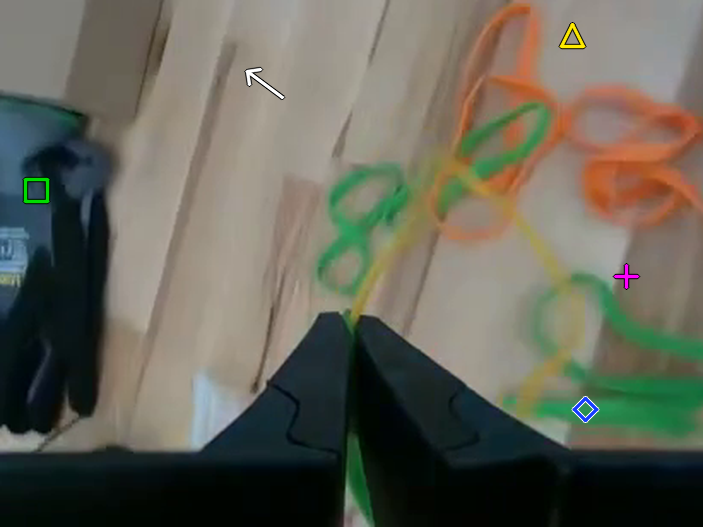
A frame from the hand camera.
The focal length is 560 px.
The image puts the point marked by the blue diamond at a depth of 0.213 metres.
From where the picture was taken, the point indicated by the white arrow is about 0.292 metres away.
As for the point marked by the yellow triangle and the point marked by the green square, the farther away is the point marked by the green square.
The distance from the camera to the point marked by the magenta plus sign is 0.211 metres.
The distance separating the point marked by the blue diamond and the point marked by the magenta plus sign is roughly 0.051 metres.
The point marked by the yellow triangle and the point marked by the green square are 0.307 metres apart.
